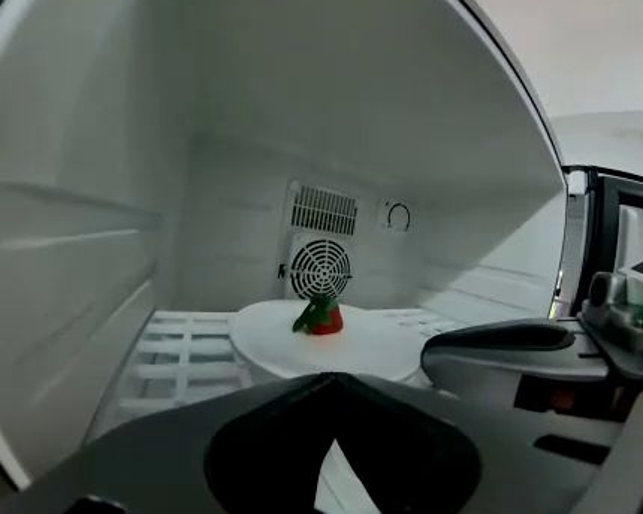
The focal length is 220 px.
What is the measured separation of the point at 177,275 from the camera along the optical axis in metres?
0.203

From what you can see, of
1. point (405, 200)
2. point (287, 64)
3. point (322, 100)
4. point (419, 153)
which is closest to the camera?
point (287, 64)

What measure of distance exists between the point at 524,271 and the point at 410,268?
6.51 inches

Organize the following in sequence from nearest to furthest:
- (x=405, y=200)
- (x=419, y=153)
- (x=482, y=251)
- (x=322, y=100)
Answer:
(x=322, y=100), (x=419, y=153), (x=482, y=251), (x=405, y=200)

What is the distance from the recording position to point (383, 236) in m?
0.311

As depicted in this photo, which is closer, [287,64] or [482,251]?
[287,64]

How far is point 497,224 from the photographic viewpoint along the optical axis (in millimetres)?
233

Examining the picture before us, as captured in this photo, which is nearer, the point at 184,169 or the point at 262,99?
the point at 262,99

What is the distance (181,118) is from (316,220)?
16.9cm

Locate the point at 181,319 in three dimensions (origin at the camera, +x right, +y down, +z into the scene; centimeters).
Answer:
(-12.8, 5.5, 18.4)

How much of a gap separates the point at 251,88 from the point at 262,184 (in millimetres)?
108

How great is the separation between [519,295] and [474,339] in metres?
0.150

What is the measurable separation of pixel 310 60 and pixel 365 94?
0.135 feet

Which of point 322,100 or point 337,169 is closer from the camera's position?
point 322,100

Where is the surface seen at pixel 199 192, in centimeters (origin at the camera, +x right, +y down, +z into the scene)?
(-11.8, -6.3, 20.2)

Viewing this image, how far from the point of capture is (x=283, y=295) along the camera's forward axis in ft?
0.828

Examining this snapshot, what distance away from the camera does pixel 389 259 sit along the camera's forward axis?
0.322 meters

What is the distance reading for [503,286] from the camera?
8.74 inches

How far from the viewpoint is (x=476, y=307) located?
9.86 inches

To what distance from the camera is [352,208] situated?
0.280 m

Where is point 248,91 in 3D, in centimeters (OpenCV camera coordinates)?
(-4.9, -11.1, 13.0)

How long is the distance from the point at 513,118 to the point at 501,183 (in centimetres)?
11.9

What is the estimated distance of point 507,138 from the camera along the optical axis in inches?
4.93
